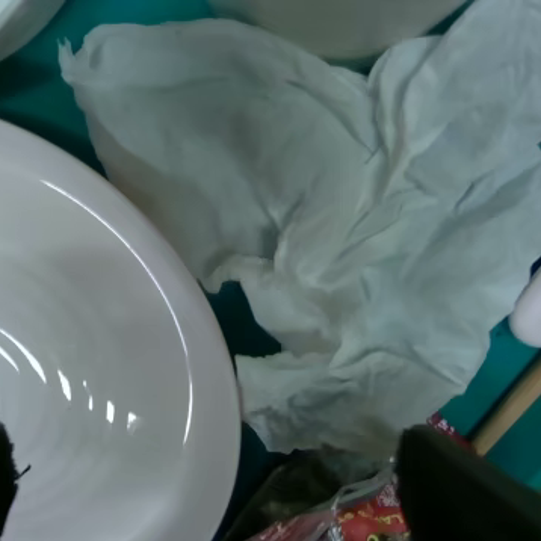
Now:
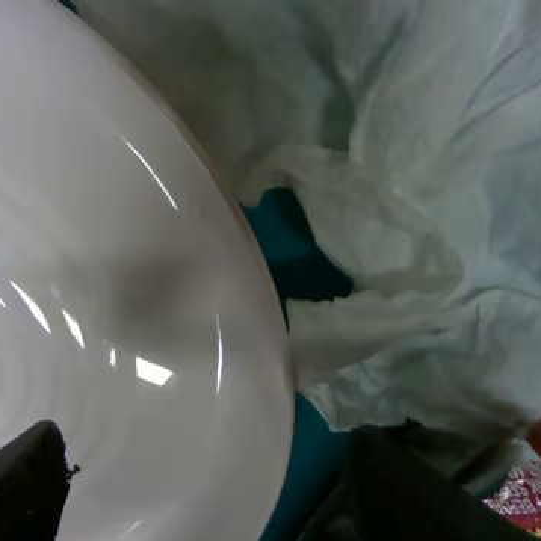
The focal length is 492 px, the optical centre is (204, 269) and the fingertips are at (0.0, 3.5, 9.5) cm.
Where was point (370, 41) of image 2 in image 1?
[287, 201]
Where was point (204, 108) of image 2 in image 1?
[184, 230]
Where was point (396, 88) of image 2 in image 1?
[302, 228]
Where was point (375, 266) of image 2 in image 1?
[292, 335]
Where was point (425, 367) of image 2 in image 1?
[336, 407]
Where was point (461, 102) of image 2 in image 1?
[341, 237]
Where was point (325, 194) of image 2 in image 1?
[260, 287]
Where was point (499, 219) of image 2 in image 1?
[373, 306]
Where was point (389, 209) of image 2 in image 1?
[299, 299]
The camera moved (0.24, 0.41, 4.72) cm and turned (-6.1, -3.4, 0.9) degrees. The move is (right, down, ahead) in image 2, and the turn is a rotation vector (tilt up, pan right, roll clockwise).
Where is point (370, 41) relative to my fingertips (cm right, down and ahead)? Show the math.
Same point in image 1: (287, 201)
Lens distortion: small
Corrected for the turn = (287, 201) rotated by (6.1, 3.4, -0.9) degrees = (318, 144)
Parallax in y = 144 - 41 = 103 px
Pixels from centre = 144 - 269 = -125 px
Depth = (focal length * move down - pixels from centre * move ahead) / parallax = (492 * 0.41 - (-125) * 4.72) / 103 = (201.72 - (-590)) / 103 = 791.72 / 103 = 7.7 cm
Right of the camera = (x - centre x) * depth / focal length = (370 - 204) * 7.7 / 492 = 2.6 cm
Down from the camera = (y - centre y) * depth / focal length = (41 - 269) * 7.7 / 492 = -3.6 cm
From the fingertips = (right, down, depth) - fingertips = (2.6, -3.6, 7.7) - (0.0, 3.5, 9.5) = (2.6, -7.1, -1.8) cm
Is that point where the fingertips would close? no
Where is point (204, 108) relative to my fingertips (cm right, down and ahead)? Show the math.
Same point in image 1: (184, 230)
Lens distortion: small
Corrected for the turn = (184, 230) rotated by (6.1, 3.4, -0.9) degrees = (212, 177)
Parallax in y = 177 - 108 = 69 px
Pixels from centre = 177 - 269 = -92 px
Depth = (focal length * move down - pixels from centre * move ahead) / parallax = (492 * 0.41 - (-92) * 4.72) / 69 = (201.72 - (-434.24)) / 69 = 635.96 / 69 = 9.2 cm
Right of the camera = (x - centre x) * depth / focal length = (204 - 204) * 9.2 / 492 = 0.0 cm
Down from the camera = (y - centre y) * depth / focal length = (108 - 269) * 9.2 / 492 = -3.0 cm
From the fingertips = (right, down, depth) - fingertips = (0.0, -3.0, 9.2) - (0.0, 3.5, 9.5) = (0.0, -6.5, -0.3) cm
Is that point where the fingertips would close? no
